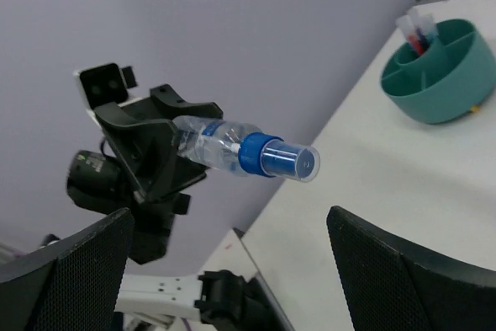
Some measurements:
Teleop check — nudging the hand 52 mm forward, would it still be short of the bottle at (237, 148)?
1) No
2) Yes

1) No

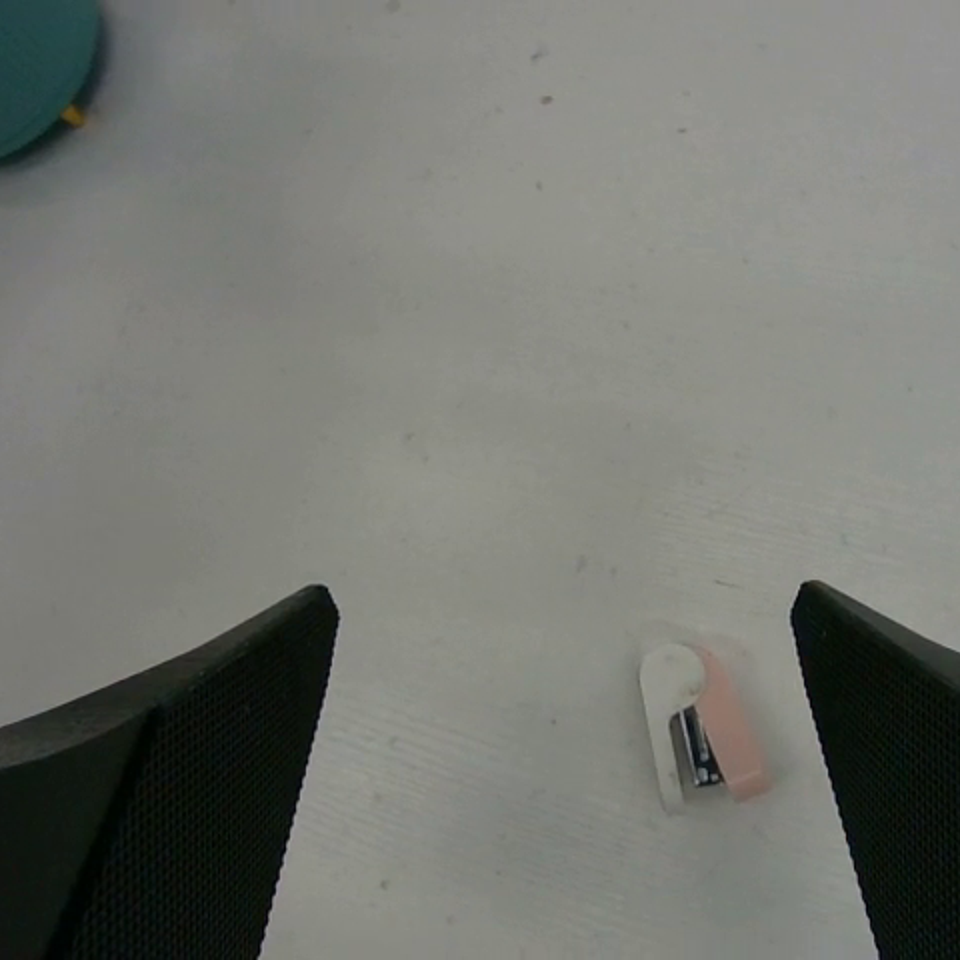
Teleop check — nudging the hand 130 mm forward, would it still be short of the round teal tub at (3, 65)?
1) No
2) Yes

2) Yes

